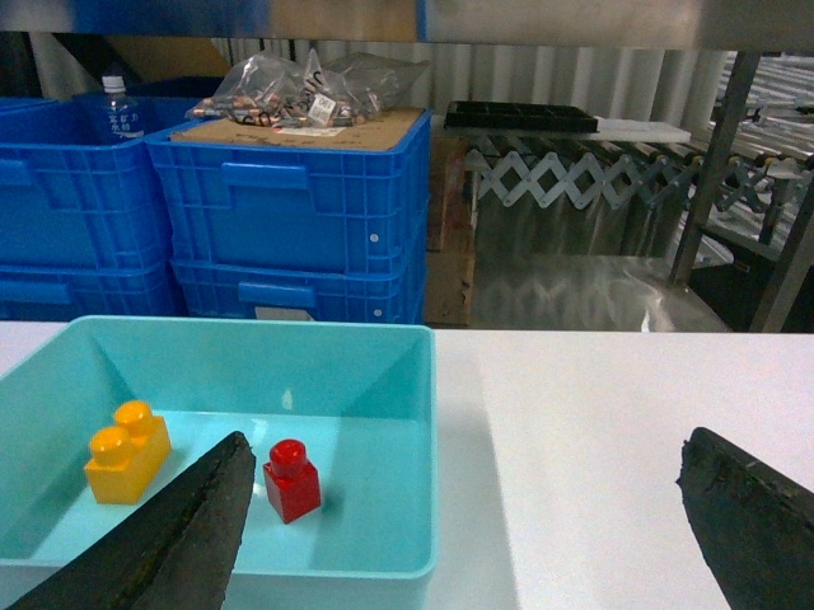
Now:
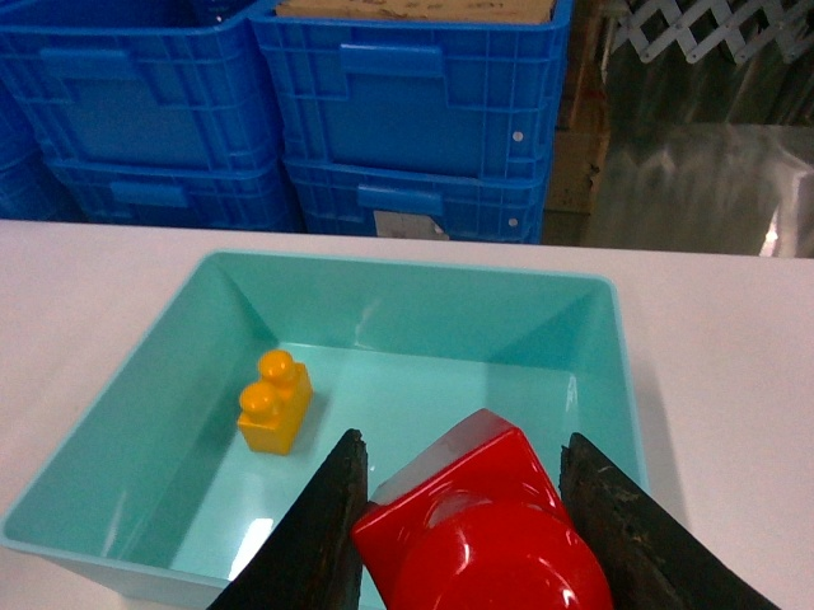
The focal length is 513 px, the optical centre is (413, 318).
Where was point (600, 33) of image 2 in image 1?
[466, 182]
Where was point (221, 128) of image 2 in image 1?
[112, 230]
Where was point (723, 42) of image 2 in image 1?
[564, 192]
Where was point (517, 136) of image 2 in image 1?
[373, 238]
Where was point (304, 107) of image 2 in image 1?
[191, 214]
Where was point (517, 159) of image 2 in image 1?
[375, 256]
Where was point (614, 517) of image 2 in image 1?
on the gripper
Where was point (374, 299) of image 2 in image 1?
[234, 359]
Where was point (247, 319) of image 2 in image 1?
[112, 386]
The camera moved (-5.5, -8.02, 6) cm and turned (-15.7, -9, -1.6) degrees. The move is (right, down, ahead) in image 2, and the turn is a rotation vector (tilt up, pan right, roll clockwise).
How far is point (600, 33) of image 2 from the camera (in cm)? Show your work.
Match in image 1: (466, 182)
Lens distortion: small
With the camera's turn undone = (466, 182) rotated by (15.7, 9, 1.6) degrees = (569, 10)
Disparity in x = 569 - 600 = -31 px
Pixels from centre = 569 - 413 = 156 px
Depth = (focal length · move right - pixels from centre · move ahead) / disparity = (513 · (-5.5) - 156 · 6) / (-31) = (-2821.5 - 936) / (-31) = -3757.5 / (-31) = 121.2 cm
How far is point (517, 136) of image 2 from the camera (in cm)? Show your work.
Match in image 1: (373, 238)
Lens distortion: small
With the camera's turn undone = (373, 238) rotated by (15.7, 9, 1.6) degrees = (459, 83)
Disparity in x = 459 - 517 = -58 px
Pixels from centre = 459 - 413 = 46 px
Depth = (focal length · move right - pixels from centre · move ahead) / disparity = (513 · (-5.5) - 46 · 6) / (-58) = (-2821.5 - 276) / (-58) = -3097.5 / (-58) = 53.4 cm
